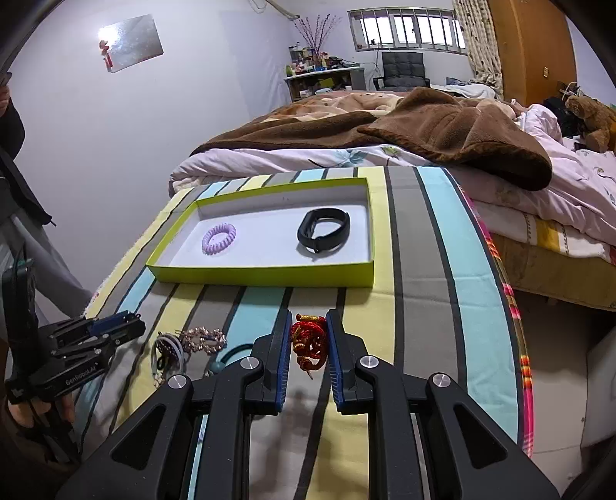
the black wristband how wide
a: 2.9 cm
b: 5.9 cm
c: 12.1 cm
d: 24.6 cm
b
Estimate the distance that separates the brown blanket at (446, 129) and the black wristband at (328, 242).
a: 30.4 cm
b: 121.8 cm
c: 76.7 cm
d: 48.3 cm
d
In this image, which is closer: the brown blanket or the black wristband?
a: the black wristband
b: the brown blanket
a
